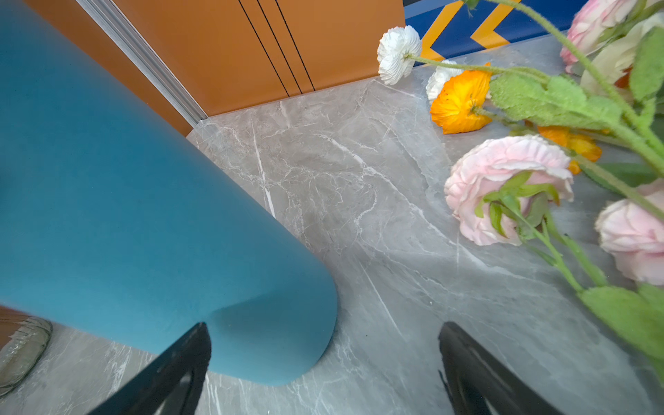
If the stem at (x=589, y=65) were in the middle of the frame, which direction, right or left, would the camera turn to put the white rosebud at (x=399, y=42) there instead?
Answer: left
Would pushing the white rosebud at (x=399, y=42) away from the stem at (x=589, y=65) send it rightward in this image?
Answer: no
